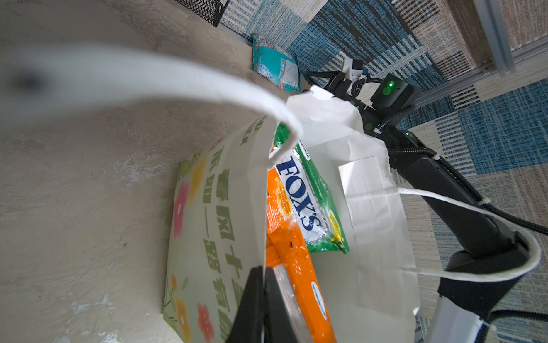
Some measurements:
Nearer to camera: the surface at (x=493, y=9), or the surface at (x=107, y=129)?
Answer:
surface at (x=107, y=129)
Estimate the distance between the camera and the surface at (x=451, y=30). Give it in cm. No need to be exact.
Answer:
55
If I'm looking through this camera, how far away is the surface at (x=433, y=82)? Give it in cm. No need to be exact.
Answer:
74
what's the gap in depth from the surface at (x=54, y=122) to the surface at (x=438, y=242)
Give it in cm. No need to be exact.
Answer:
47
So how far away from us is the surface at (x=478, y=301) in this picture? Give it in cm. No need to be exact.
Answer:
33
